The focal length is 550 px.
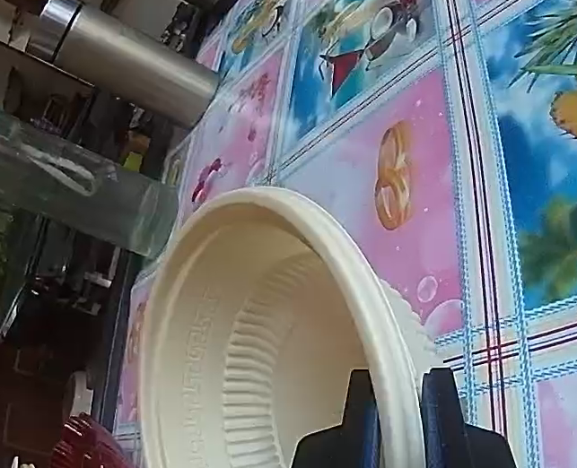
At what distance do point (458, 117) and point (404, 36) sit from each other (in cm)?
7.9

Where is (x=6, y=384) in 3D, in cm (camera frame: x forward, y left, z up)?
(266.0, 157.0, -78.8)

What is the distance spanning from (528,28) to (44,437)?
308.7cm

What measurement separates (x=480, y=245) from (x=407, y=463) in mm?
97

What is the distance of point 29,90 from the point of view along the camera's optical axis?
11.105ft

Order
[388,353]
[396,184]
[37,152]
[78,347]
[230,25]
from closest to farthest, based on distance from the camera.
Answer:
[388,353]
[396,184]
[37,152]
[230,25]
[78,347]

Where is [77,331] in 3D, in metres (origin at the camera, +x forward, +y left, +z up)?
(2.311, 0.951, -0.419)

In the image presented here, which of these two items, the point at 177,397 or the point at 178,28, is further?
the point at 178,28

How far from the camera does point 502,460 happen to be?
0.083m

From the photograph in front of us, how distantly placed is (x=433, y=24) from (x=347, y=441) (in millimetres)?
212

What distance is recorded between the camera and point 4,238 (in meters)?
3.104

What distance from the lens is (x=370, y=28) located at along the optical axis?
11.78 inches

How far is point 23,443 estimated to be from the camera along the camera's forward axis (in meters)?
2.575

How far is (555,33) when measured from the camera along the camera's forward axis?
0.179 meters

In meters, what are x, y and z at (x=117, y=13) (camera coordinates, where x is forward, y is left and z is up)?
(2.892, 1.024, 1.240)

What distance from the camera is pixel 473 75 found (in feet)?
0.685

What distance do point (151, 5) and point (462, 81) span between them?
3024 mm

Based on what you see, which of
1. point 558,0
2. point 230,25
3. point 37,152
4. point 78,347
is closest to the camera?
point 558,0

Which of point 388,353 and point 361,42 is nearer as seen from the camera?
point 388,353

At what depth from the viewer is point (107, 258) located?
6.969ft

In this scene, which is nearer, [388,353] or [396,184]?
[388,353]

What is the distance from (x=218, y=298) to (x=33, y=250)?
174.6 centimetres

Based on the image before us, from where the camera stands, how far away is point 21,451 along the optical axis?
2.546 m
